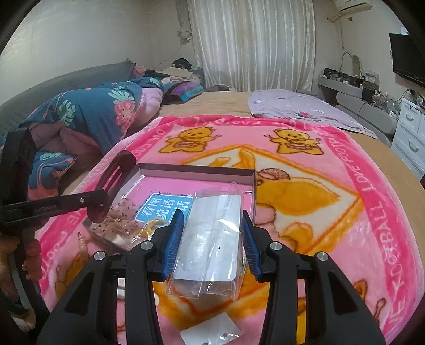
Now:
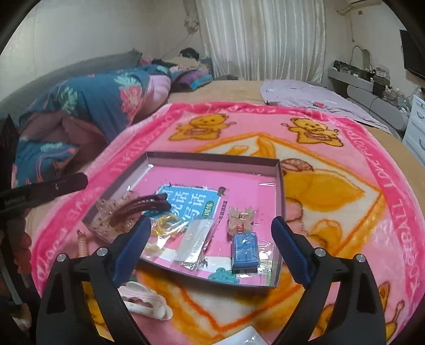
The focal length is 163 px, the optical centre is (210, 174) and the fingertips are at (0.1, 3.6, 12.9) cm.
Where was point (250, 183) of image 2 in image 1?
[229, 191]
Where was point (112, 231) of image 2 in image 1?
[109, 232]
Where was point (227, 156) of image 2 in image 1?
[210, 168]
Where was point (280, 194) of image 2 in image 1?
[253, 199]
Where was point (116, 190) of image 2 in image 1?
[112, 197]
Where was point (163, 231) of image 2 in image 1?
[152, 232]
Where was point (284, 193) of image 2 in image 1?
[256, 198]
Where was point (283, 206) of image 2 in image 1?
[254, 210]
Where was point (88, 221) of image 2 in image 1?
[88, 224]
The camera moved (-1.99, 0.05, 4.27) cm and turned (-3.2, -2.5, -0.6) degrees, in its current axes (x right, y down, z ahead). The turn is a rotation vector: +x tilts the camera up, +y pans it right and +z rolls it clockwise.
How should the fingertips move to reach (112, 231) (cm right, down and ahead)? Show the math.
In image 1: (109, 232)
Lens distortion: too large to triangulate
Estimated depth ≈ 20.3 cm
Right of the camera ≈ -14.7 cm
Down from the camera ≈ 8.6 cm
From the fingertips = (right, down, depth) - fingertips = (-14.7, 8.6, 20.3) - (0.1, 3.6, 12.9) = (-14.8, 5.0, 7.4) cm
Between the fingers? no
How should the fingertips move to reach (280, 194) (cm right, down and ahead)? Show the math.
In image 1: (253, 199)
Lens distortion: too large to triangulate
Estimated depth ≈ 23.1 cm
Right of the camera ≈ 10.7 cm
Down from the camera ≈ 3.1 cm
From the fingertips = (right, down, depth) - fingertips = (10.7, 3.1, 23.1) - (0.1, 3.6, 12.9) = (10.6, -0.5, 10.2) cm
Between the fingers? no
